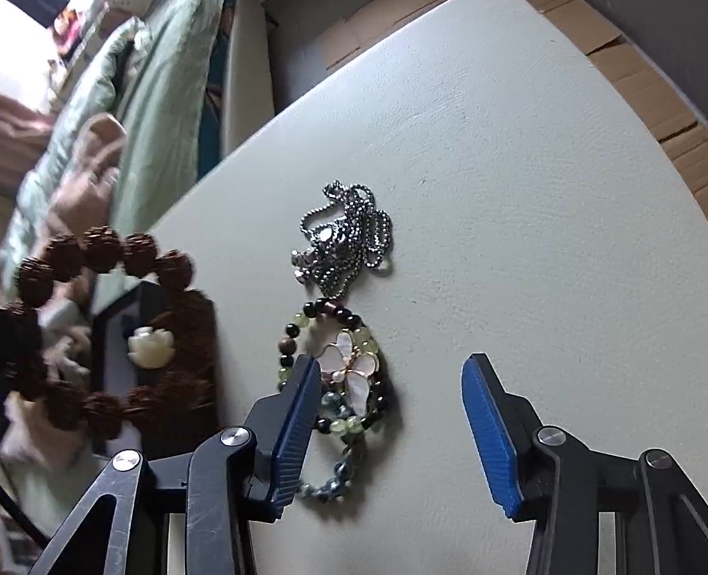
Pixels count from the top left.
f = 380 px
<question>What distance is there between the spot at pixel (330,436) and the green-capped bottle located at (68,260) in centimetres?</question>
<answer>I'd need a view that shows the green-capped bottle, and this one doesn't.</answer>
<question>Does the camera see the spot at pixel (642,94) at a greater distance than the spot at pixel (622,164)? (yes/no)</question>
<answer>yes</answer>
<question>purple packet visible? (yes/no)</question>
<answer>no</answer>
<question>Where in the image can you see a shell flower?</question>
<answer>(344,369)</answer>
